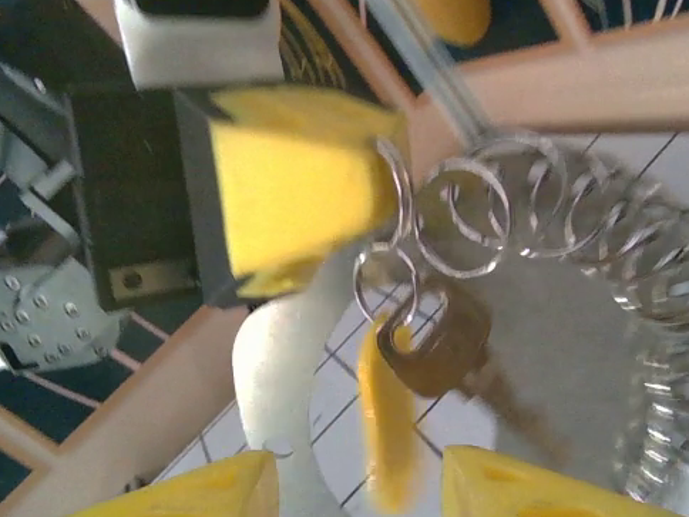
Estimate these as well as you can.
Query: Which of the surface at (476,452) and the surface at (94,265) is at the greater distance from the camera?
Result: surface at (94,265)
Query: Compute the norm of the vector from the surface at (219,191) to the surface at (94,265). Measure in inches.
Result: 2.5
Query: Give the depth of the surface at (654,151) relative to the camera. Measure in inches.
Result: 22.6
